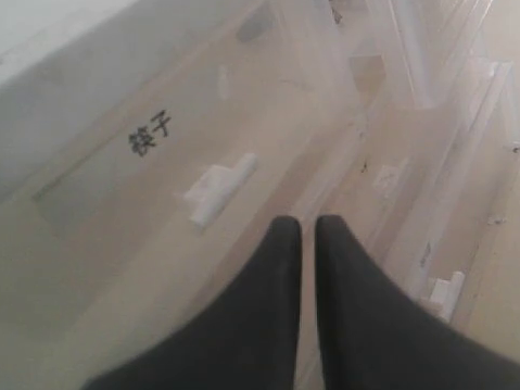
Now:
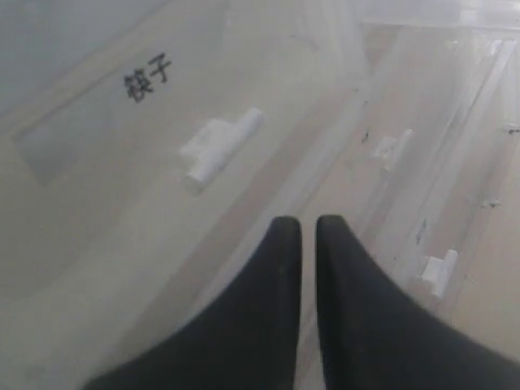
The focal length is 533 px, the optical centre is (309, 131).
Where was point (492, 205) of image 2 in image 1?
[497, 223]
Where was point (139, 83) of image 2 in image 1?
[142, 139]
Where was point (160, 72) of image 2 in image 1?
[161, 127]
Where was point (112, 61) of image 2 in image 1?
[118, 123]
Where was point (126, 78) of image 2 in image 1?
[130, 136]
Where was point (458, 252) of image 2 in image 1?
[465, 273]
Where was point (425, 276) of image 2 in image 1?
[432, 298]
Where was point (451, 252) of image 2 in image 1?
[457, 274]
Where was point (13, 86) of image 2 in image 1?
[33, 153]
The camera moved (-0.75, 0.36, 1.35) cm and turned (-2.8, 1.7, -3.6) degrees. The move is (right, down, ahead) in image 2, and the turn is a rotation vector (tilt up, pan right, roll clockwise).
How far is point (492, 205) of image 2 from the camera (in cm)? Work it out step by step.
Match in image 1: (497, 223)
Lens distortion: small
Without the rotation = (497, 223) rotated by (2.8, -1.7, 3.6) degrees = (473, 207)
Shift in x = 473 - 492 = -19 px
Pixels from centre = 473 - 309 = 164 px
Depth = (focal length * move right - pixels from centre * move ahead) / shift = (533 * (-0.75) - 164 * 1.35) / (-19) = (-399.75 - 221.4) / (-19) = -621.15 / (-19) = 32.7 cm
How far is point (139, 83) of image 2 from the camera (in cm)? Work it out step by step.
Match in image 1: (142, 139)
Lens distortion: small
Without the rotation = (142, 139) rotated by (2.8, -1.7, 3.6) degrees = (125, 102)
Shift in y = 102 - 83 = 19 px
Pixels from centre = 102 - 131 = -29 px
Depth = (focal length * move down - pixels from centre * move ahead) / shift = (533 * 0.36 - (-29) * 1.35) / 19 = (191.88 - (-39.15)) / 19 = 231.03 / 19 = 12.2 cm
